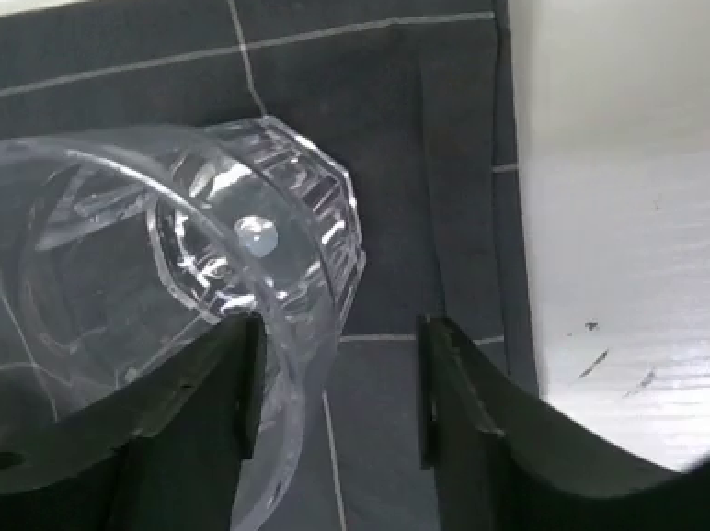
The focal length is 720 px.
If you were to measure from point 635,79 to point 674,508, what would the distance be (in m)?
0.15

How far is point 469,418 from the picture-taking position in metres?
0.09

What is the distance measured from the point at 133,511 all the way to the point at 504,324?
0.14 metres

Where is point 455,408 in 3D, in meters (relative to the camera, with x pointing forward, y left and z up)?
(0.102, -0.014, -0.020)

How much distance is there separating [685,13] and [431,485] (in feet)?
0.48

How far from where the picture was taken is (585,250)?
188 mm

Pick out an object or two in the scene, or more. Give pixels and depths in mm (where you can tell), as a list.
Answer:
- dark checked placemat (442, 98): 179 mm
- faceted clear glass (111, 263)

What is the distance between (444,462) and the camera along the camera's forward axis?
4.59 inches

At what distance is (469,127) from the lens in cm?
18.0

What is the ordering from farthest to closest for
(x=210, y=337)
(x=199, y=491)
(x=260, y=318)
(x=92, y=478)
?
(x=260, y=318), (x=210, y=337), (x=199, y=491), (x=92, y=478)

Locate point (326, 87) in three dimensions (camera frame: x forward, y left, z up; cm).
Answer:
(18.6, 0.7, 4.6)

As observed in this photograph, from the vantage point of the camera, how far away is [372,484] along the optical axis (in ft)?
0.73

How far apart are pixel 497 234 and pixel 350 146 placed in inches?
1.78

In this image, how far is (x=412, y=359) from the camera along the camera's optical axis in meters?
0.21

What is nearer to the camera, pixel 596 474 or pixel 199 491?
pixel 596 474

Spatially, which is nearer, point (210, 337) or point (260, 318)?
point (210, 337)

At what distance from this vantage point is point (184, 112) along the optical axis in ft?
0.65

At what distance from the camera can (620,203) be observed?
0.595 feet
